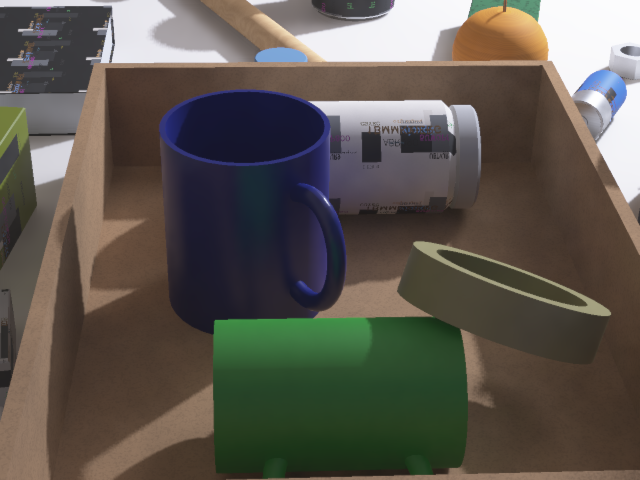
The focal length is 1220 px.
In terms of distance to the camera, between the battery at pixel <600, 99> and the mug at pixel <249, 210> the larger belongs to the battery.
The z-distance from the camera to the spot at <568, 427> is 599 mm.
From the camera's viewpoint, the closer of the spot at <257, 455> and the spot at <556, 21> is the spot at <257, 455>.
Depth-wise, of the spot at <420, 85> and the spot at <447, 367>, the nearer is the spot at <447, 367>.
The depth at the spot at <527, 406> is 613 mm.
The range from the camera to the spot at <466, 339> is 660 mm.
